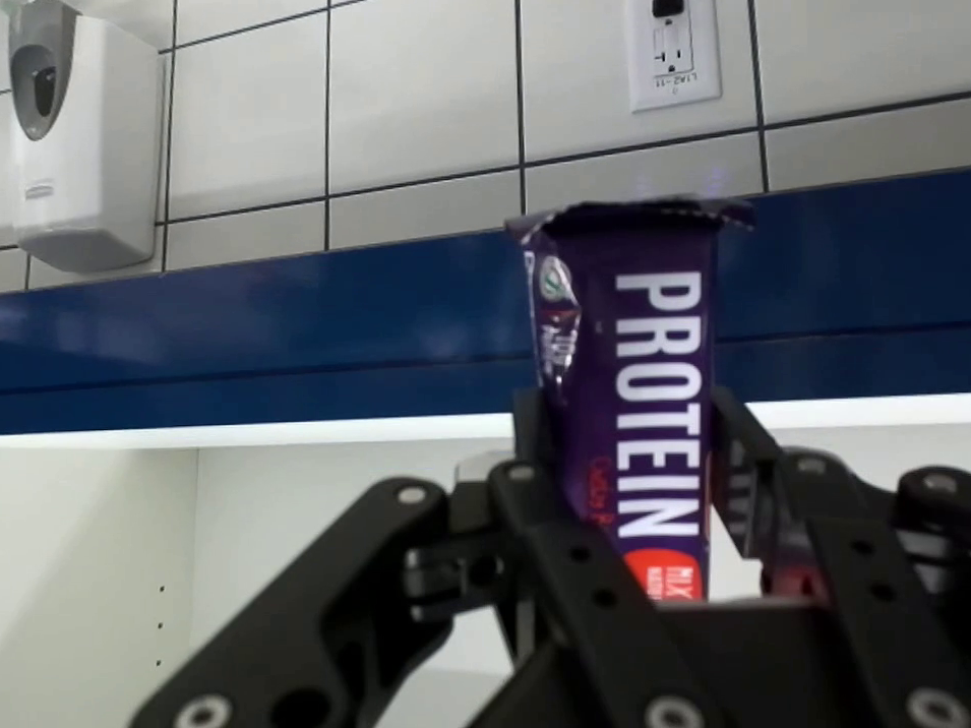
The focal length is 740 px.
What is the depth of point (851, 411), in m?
0.28
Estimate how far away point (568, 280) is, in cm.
14.3
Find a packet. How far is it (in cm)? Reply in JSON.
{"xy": [619, 258], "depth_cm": 14.1}
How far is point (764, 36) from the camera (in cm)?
60.5
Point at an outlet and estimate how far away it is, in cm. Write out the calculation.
Pixel: (673, 68)
Opposite edges: (627, 54), (717, 47)
Size in pixels = sqrt((717 - 627)^2 + (54 - 47)^2) = 90 px
True size: about 7.4 cm
Distance from the camera = focal length * true size / size in pixels = 740 * 7.4 / 90 = 60.8 cm
